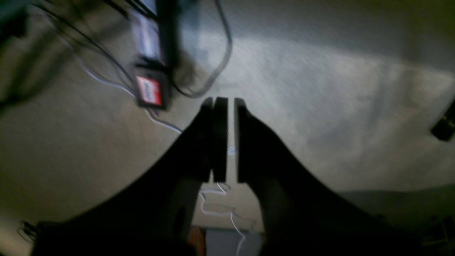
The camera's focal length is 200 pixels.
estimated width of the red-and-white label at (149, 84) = 5.8 centimetres
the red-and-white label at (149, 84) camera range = 55.3 centimetres
